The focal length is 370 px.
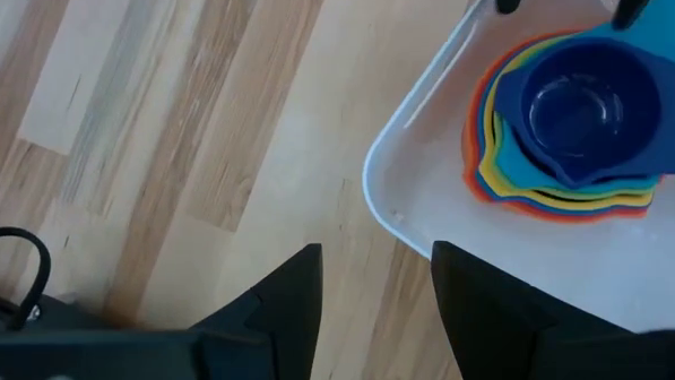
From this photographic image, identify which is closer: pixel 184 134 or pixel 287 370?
pixel 287 370

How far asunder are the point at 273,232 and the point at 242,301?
0.176 meters

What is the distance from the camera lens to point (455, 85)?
0.777 feet

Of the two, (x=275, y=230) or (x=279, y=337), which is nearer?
(x=279, y=337)

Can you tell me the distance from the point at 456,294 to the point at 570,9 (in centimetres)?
23.4

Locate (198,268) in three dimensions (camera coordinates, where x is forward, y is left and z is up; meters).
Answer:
(0.245, 0.093, -0.053)

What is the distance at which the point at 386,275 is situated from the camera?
9.40 inches

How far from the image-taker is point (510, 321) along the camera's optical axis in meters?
0.064

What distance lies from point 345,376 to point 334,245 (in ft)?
0.282

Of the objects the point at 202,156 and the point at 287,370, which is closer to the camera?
the point at 287,370

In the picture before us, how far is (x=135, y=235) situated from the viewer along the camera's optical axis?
24.6cm

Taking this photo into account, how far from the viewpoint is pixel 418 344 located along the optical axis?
23.7 centimetres

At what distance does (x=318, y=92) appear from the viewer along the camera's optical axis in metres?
0.241

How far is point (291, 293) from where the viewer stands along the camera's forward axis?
7.2cm

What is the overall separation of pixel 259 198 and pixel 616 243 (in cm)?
23.3

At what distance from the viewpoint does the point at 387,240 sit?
23.9 cm

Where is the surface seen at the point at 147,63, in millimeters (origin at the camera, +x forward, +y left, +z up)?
(246, 127, 84)

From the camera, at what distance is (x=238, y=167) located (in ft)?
0.801

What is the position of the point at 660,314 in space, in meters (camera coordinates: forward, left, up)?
(0.226, -0.205, -0.079)

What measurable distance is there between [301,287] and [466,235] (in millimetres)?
183

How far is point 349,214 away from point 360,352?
0.091m
